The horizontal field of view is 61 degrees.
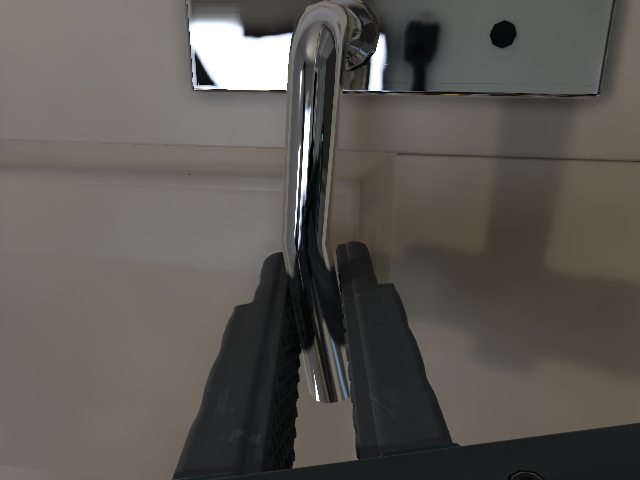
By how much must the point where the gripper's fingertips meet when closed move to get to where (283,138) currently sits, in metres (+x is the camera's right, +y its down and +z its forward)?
(-0.014, -0.054, 0.006)

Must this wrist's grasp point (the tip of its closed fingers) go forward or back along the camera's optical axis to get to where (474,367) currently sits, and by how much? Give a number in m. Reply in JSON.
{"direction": "forward", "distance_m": 0.025}

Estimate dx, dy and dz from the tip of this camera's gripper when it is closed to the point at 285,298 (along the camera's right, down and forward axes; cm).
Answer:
(-1.0, 0.4, -4.5)

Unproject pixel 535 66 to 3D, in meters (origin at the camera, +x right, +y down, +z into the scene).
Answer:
(0.074, -0.060, 0.185)

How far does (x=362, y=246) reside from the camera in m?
0.196

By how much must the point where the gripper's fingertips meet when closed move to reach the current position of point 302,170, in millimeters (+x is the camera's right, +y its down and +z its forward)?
(-5, -33, -59)

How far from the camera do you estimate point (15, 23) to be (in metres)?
0.217

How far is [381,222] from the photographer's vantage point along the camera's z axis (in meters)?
0.221

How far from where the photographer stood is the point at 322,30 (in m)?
0.140

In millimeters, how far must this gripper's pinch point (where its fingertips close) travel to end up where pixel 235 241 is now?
51

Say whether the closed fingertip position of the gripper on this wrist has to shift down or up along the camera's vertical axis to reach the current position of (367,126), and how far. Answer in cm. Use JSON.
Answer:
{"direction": "up", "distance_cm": 5.8}

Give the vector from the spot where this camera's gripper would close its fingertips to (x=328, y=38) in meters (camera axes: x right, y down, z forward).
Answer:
(0.002, -0.067, -0.068)

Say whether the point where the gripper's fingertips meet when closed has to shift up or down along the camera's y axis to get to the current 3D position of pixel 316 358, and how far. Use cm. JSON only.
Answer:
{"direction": "down", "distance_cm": 2.4}

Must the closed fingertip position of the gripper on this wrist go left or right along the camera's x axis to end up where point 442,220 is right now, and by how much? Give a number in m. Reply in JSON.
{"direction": "right", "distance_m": 0.049}

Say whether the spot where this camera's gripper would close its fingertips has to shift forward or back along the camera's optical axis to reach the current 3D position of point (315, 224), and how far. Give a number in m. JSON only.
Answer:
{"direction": "back", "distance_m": 0.053}

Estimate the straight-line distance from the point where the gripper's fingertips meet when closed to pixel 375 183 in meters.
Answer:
0.044

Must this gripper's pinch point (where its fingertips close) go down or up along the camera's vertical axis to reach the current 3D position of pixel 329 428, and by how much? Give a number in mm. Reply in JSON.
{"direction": "down", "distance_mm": 80}

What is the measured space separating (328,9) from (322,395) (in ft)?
0.389
